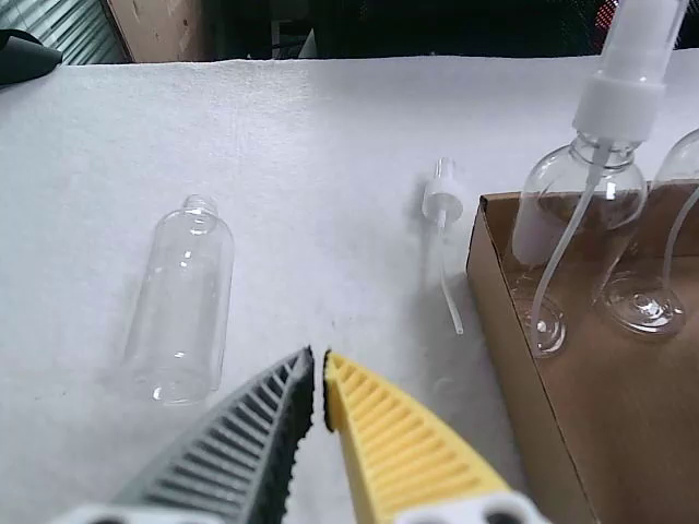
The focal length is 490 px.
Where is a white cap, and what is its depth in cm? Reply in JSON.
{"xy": [619, 103], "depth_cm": 14.5}
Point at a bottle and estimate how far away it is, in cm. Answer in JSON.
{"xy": [173, 357], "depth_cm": 23.6}
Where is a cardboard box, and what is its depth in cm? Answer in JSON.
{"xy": [605, 412], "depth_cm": 21.0}
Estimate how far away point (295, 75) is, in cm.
42.1
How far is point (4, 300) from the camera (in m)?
0.263
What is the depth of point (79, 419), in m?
0.216
